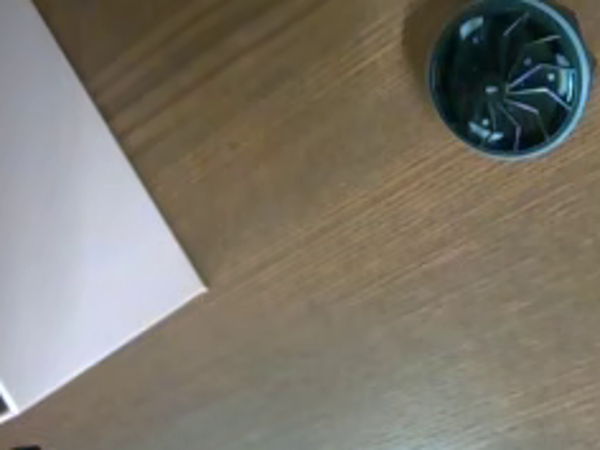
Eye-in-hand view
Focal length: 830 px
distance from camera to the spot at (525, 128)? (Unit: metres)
Around 0.252 m
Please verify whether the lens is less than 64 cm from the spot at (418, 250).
Yes
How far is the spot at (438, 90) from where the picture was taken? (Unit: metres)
Around 0.264 m
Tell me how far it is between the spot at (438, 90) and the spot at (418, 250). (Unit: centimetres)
Around 7.3 cm
